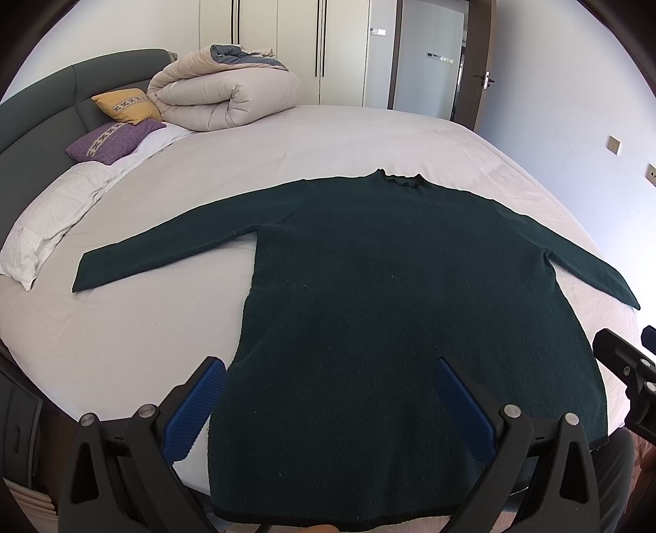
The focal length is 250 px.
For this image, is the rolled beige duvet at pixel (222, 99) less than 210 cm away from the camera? Yes
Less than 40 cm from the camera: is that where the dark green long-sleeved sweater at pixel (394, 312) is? Yes
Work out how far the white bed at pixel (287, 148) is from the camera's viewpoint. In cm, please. 63.7
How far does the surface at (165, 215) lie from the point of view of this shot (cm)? 41.0
